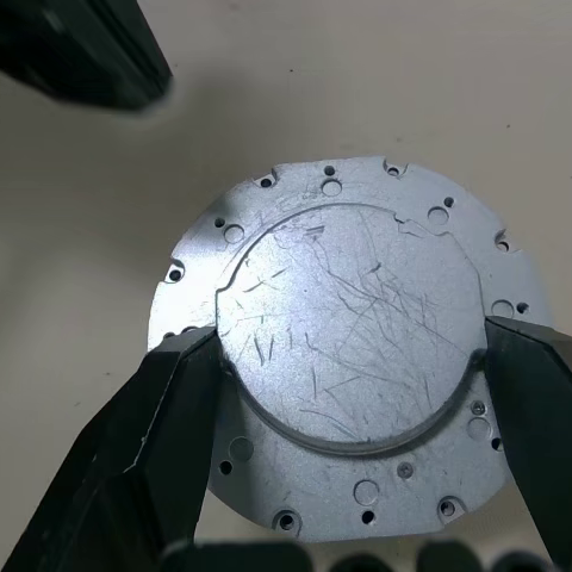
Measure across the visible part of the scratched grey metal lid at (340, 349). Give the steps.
Physical size ≈ 8.2 cm
Endpoints: (289, 534), (392, 164)
Size in pixels = √((392 - 289)² + (534 - 164)²) = 384 px
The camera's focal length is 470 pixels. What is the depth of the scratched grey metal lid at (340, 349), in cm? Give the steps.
Distance = focal length · physical size / size in pixels = 470 · 8.2 / 384 = 10.0 cm
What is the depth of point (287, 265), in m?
0.101
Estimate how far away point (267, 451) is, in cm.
9.1
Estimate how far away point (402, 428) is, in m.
0.089
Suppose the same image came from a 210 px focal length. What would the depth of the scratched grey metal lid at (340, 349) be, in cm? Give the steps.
Distance = focal length · physical size / size in pixels = 210 · 8.2 / 384 = 4.5 cm
